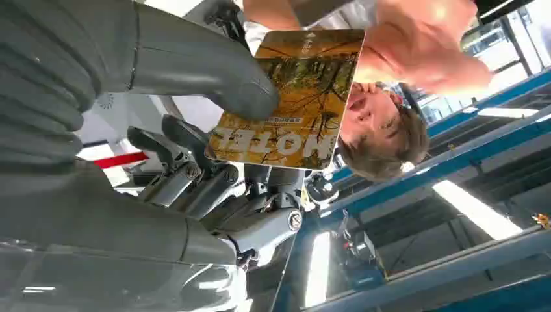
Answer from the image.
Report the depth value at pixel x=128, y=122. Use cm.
131.3 cm
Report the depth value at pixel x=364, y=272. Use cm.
223.2 cm
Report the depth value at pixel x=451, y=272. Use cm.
211.1 cm
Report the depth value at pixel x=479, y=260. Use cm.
205.4 cm
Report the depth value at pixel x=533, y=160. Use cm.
314.8 cm
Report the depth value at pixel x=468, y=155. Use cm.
371.7 cm
